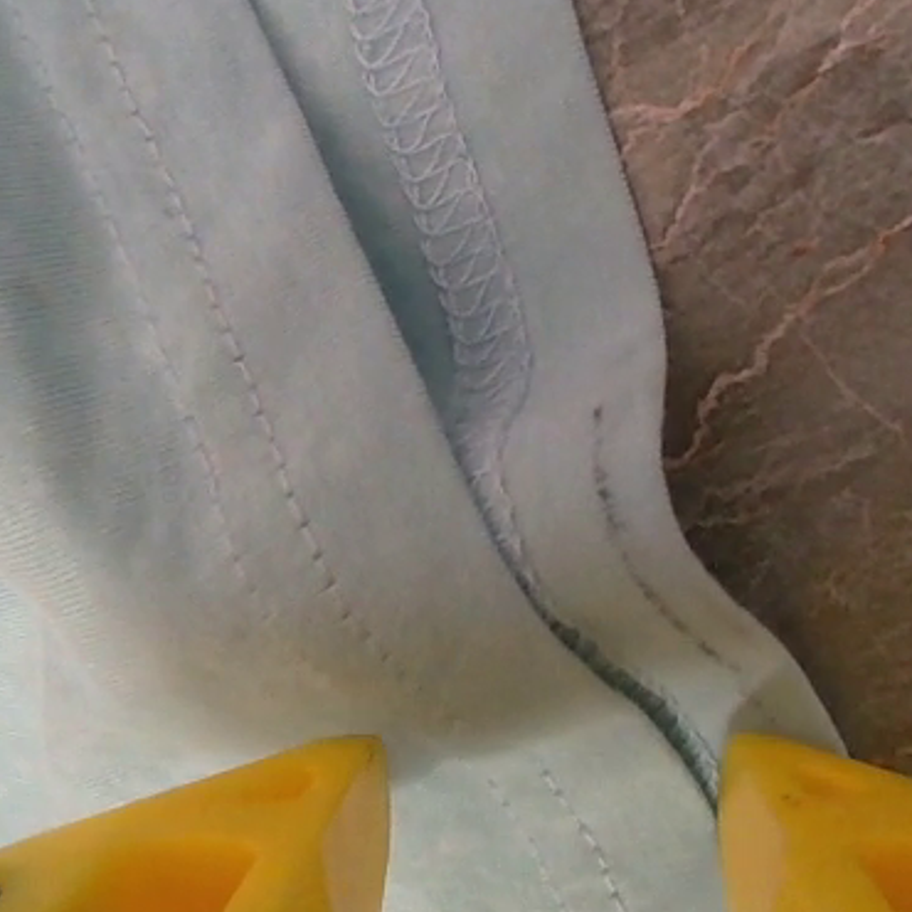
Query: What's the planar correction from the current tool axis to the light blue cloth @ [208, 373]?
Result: 3.5 centimeters to the left and 3.4 centimeters up should do it.
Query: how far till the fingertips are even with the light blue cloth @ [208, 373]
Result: Close to 2.1 centimeters.
